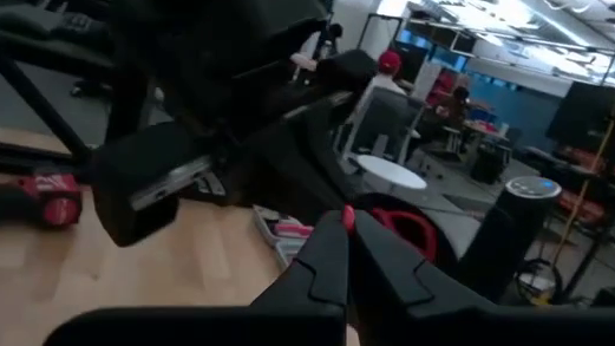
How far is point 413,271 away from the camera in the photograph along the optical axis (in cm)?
6.9

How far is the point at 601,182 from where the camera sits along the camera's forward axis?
2201 millimetres

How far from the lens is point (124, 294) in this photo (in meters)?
0.47

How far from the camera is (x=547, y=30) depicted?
4.83m

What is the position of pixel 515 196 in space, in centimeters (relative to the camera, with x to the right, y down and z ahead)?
(54.6, 6.2, 100.1)

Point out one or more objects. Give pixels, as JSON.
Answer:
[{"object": "red wire", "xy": [345, 220]}]

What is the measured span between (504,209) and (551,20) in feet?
16.23

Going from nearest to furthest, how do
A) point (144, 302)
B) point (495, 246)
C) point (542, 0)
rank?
point (144, 302) < point (495, 246) < point (542, 0)

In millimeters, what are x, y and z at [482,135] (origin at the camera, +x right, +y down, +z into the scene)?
(2352, -510, 5119)

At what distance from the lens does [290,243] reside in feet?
2.22

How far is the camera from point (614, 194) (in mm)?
2212

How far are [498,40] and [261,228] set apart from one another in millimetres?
5499

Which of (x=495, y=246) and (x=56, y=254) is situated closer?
(x=56, y=254)

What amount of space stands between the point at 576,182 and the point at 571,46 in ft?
11.23

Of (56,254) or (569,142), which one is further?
(569,142)

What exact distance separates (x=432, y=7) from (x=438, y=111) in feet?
4.90

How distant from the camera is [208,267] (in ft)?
1.89

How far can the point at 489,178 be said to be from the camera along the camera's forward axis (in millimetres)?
5165
